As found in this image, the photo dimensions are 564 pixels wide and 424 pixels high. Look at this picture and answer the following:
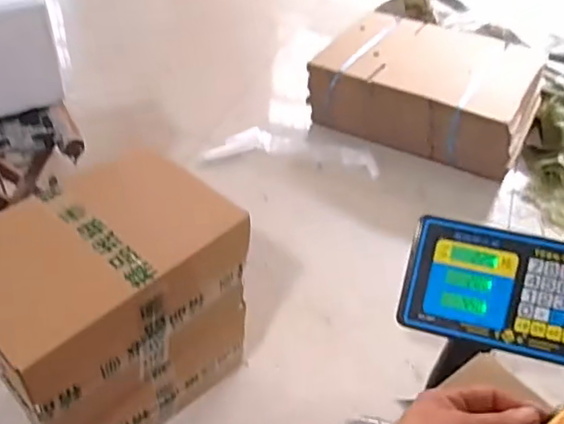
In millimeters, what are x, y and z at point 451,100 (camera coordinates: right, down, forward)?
(402, -266, 1369)

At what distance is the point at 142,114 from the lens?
1435mm

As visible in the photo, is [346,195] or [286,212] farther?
[346,195]

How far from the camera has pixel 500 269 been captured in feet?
2.332

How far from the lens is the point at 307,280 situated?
1.125 metres

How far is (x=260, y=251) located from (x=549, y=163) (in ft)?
2.712

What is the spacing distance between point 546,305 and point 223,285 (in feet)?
1.347

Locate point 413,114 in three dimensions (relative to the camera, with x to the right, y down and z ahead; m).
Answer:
(0.320, -0.239, 1.395)

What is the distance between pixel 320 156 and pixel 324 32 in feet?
3.512

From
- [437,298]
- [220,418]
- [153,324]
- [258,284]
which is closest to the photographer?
[153,324]

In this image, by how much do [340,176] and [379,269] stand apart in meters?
0.331

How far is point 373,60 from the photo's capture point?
4.823 feet

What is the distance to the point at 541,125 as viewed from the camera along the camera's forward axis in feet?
5.128

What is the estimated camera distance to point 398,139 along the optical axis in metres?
1.445

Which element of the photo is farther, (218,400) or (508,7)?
(508,7)

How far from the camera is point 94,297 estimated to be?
30.14 inches

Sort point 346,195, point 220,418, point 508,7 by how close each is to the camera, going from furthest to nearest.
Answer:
point 508,7
point 346,195
point 220,418

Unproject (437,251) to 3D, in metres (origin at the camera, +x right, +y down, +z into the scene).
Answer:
(0.198, 0.054, 0.720)

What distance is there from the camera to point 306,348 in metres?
0.985

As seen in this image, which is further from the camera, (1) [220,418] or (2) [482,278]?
(1) [220,418]

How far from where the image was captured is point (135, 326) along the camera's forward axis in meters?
0.616

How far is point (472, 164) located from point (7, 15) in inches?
42.80

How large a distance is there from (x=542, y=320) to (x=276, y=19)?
1889 millimetres
